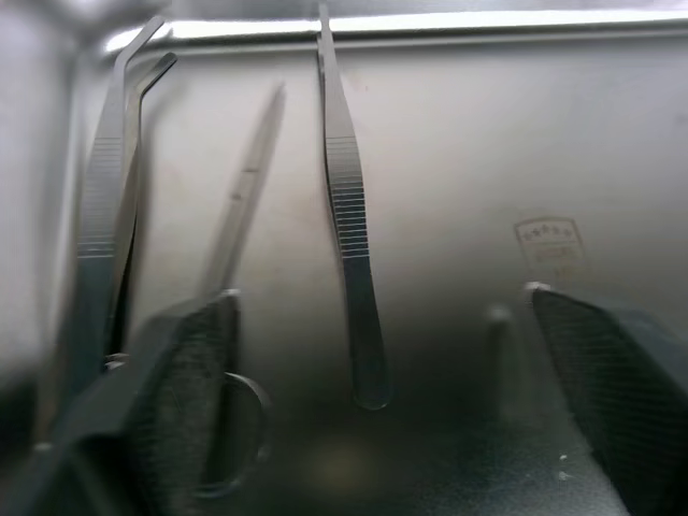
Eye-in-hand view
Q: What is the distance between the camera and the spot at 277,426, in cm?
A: 8.8cm
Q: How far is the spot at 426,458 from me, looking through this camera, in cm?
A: 8.9cm
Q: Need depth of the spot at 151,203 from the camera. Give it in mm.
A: 105mm
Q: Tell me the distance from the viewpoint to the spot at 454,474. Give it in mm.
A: 87mm
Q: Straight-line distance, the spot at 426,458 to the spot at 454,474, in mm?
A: 6mm
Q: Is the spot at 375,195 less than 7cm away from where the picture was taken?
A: no
